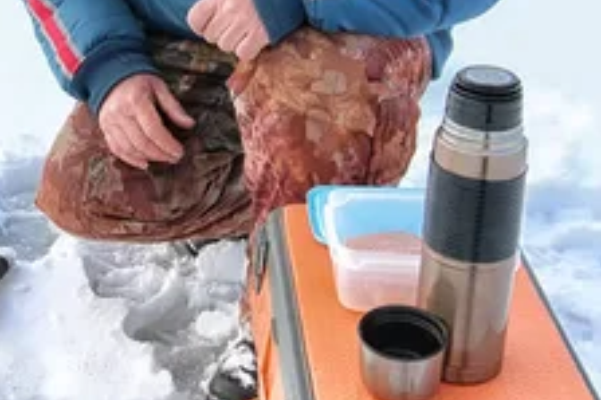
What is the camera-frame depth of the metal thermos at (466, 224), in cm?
107.8
